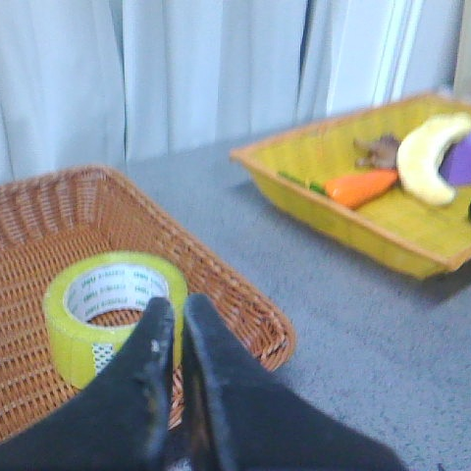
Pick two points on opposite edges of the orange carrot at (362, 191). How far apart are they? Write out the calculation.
Physical size ≈ 3.6 cm
Opposite edges: (359, 174), (365, 202)
Size in pixels = √((365 - 359)² + (202 - 174)²) = 29 px
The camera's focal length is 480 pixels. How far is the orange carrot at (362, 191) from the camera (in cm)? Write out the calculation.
Depth = focal length × physical size / size in pixels = 480 × 3.6 / 29 = 59.6 cm
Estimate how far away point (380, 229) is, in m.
0.444
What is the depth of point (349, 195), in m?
0.562
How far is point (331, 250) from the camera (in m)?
0.529
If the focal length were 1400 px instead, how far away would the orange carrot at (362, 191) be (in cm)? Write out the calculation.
Depth = focal length × physical size / size in pixels = 1400 × 3.6 / 29 = 173.8 cm
